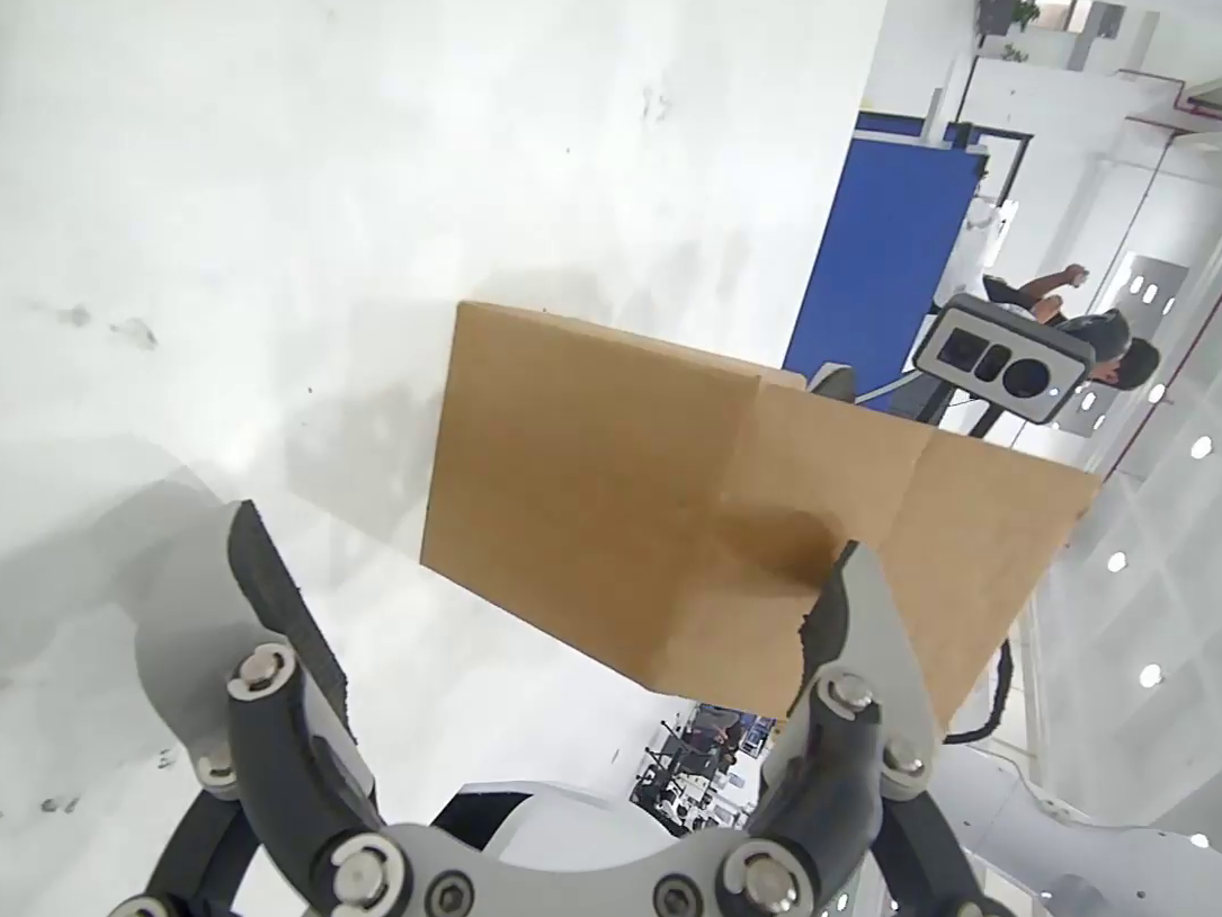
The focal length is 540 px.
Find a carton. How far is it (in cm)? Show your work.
Position in the image: (581, 481)
Endpoints: (435, 461), (1022, 606)
Span in the image = sqrt((1022 - 435)^2 + (606 - 461)^2) = 605 px
Real span ≈ 15.7 cm
Distance from the camera = focal length * real span / span in the image = 540 * 15.7 / 605 = 14.0 cm
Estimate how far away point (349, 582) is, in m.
0.15
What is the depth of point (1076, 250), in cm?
498.4
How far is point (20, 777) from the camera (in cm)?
8.9
